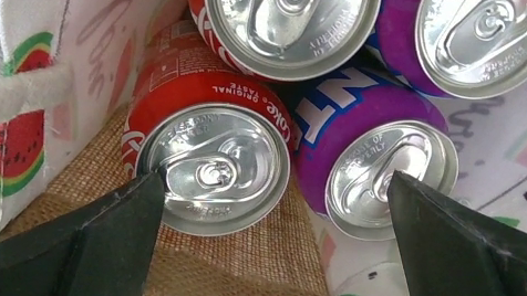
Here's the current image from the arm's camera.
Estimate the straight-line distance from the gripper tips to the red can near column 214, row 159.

Roughly 2.2 cm.

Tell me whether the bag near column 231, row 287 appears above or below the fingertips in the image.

In the image, the bag near column 231, row 287 is below the fingertips.

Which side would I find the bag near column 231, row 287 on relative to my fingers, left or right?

Easy: left.

